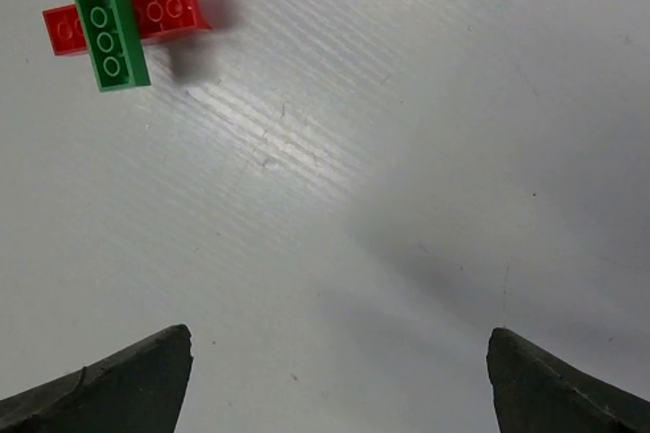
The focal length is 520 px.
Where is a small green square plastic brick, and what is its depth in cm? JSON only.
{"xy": [105, 12], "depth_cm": 17.5}
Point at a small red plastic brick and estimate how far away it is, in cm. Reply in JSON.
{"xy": [61, 20], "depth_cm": 19.2}
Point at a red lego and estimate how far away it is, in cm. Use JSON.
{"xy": [167, 9], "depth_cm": 17.9}
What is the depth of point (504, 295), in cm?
20.3
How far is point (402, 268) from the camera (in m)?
0.21
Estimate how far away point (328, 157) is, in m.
0.20
